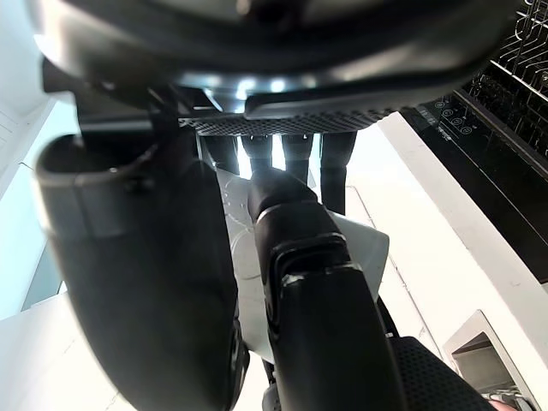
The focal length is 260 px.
estimated depth of the spot at pixel x=337, y=161 ... 0.123 metres
nearer of the spot at pixel x=521, y=262 and the spot at pixel x=322, y=223 ... the spot at pixel x=322, y=223
depth reading for the spot at pixel x=467, y=247 ... 0.312 metres
the spot at pixel x=97, y=158 camera depth ... 0.042 metres
camera depth of the spot at pixel x=108, y=336 ... 0.046 metres
the spot at pixel x=285, y=247 observed depth ... 0.061 metres
